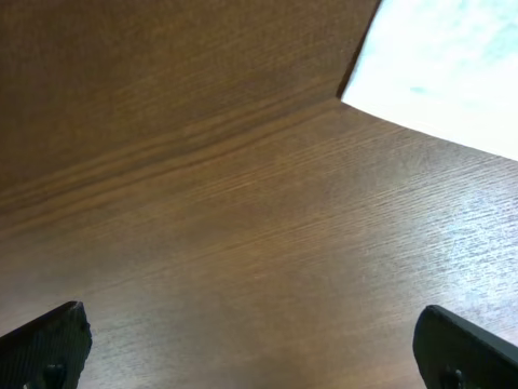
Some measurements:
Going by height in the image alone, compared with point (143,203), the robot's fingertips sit lower.
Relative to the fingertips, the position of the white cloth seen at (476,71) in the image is higher.
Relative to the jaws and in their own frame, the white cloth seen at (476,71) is 0.147 meters right, 0.049 meters up and 0.171 meters forward.
